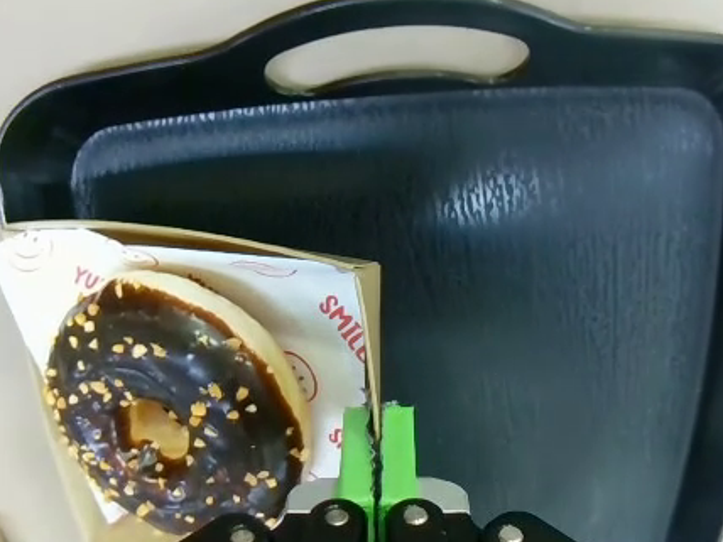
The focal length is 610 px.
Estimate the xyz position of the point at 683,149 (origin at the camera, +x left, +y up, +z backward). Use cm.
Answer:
(-11.9, 4.5, -20.2)

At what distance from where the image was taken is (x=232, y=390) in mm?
139

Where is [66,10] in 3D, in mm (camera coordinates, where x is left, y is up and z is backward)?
(108, 96, -194)

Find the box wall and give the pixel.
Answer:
(374,303)

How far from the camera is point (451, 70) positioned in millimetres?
196

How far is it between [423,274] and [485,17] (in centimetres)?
9.3

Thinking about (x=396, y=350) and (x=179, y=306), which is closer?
(x=179, y=306)

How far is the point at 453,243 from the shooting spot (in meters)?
0.22

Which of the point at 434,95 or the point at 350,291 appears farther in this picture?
the point at 434,95

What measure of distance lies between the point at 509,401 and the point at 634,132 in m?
0.11

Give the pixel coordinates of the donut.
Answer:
(171,401)

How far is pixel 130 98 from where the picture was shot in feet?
0.62

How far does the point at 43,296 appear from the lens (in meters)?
0.15

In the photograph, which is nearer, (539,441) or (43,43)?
(43,43)

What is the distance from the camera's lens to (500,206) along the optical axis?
0.692 ft

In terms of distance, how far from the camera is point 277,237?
0.22m

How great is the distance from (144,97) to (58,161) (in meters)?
0.04

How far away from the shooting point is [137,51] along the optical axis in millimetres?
199

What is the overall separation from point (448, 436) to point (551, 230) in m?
0.09
